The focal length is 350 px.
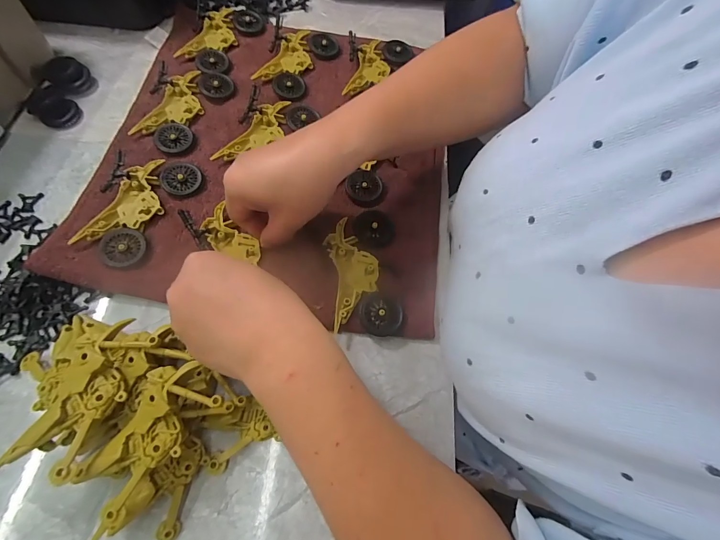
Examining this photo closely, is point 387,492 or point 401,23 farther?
point 401,23

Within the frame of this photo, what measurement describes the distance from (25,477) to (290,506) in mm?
187

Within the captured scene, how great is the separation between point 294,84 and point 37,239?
29.9cm

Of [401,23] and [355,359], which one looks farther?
[401,23]

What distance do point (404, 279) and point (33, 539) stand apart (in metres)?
0.315

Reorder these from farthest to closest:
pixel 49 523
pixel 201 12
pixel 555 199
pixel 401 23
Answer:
pixel 401 23 → pixel 201 12 → pixel 49 523 → pixel 555 199

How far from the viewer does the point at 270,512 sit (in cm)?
24.4

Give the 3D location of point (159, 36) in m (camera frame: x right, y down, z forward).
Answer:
(-0.252, -0.293, 0.439)

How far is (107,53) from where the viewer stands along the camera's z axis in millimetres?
426

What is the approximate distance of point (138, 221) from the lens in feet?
1.043

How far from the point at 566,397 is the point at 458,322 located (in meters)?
0.082

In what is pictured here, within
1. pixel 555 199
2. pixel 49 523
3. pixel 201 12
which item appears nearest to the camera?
pixel 555 199

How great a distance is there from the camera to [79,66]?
0.398m

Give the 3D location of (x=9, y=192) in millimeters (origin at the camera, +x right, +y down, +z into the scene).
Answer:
(-335, -74, 334)

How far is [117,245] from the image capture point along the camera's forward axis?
0.996 ft

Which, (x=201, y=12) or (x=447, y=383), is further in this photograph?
(x=201, y=12)

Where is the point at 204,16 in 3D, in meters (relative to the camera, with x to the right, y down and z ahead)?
(-0.194, -0.318, 0.438)

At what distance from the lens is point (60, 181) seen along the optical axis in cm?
34.5

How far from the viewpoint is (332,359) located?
0.199 m

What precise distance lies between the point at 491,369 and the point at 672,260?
107 mm

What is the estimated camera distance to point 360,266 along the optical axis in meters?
0.313

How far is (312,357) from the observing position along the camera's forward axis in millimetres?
196

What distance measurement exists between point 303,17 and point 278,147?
35.0cm
